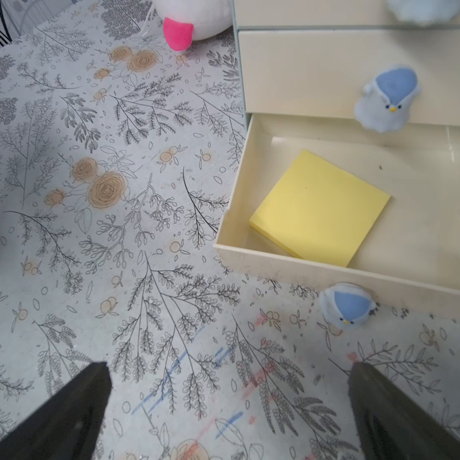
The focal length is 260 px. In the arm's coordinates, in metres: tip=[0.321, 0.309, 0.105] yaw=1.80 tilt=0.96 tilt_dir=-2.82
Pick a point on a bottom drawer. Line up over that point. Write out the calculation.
Bottom drawer: at (441, 259)
Going straight down, the gripper lands at: (246, 377)
Error right in the picture ~ 0.141 m
Error up in the picture ~ 0.071 m
Picture right, in the arm's axes = (cos(yaw), sin(yaw)) = (cos(1.80), sin(1.80)) = (-0.227, 0.974)
Picture up, in the arm's axes = (-sin(yaw), cos(yaw)) = (-0.974, -0.227)
Move = error right * picture right + error up * picture up = 0.141 * (-0.227, 0.974) + 0.071 * (-0.974, -0.227) = (-0.101, 0.121) m
Target = tip + move = (0.321, 0.309) + (-0.101, 0.121) = (0.220, 0.430) m
Distance to move = sqrt((-0.101)**2 + 0.121**2) = 0.158 m
Lined up before the move (within 0.02 m)? 0.158 >= 0.02, so no
